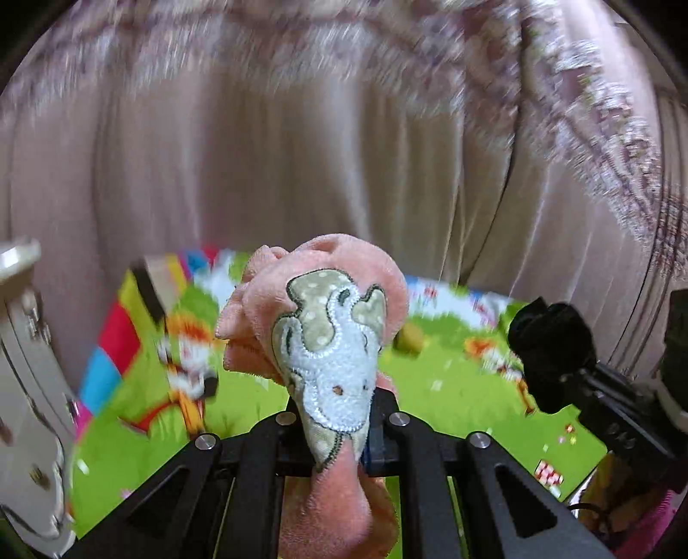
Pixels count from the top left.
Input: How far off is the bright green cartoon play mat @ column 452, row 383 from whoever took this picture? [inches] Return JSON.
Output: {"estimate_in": 16.6}
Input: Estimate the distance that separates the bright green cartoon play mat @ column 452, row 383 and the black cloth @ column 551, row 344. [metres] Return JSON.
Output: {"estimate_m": 0.339}
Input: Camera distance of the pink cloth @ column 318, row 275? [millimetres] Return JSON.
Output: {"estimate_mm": 97}
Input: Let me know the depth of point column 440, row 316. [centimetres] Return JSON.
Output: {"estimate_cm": 65.7}
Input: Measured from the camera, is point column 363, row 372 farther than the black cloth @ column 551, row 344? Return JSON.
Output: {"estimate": false}
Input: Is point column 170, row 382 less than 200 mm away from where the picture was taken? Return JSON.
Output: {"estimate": false}
